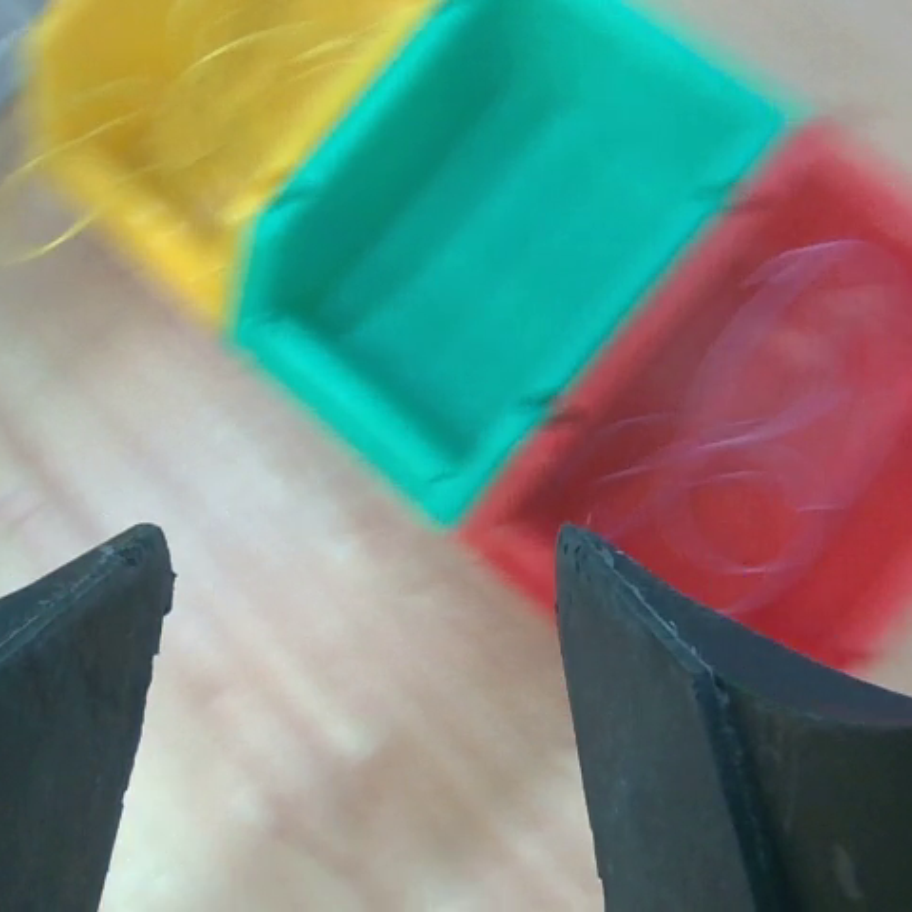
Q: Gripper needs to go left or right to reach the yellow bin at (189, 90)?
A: left
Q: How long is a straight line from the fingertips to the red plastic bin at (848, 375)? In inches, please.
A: roughly 10.2 in
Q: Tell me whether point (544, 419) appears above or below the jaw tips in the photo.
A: above
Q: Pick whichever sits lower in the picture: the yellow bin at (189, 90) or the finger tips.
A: the finger tips
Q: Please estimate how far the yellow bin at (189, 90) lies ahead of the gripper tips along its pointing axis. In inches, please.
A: roughly 11.0 in
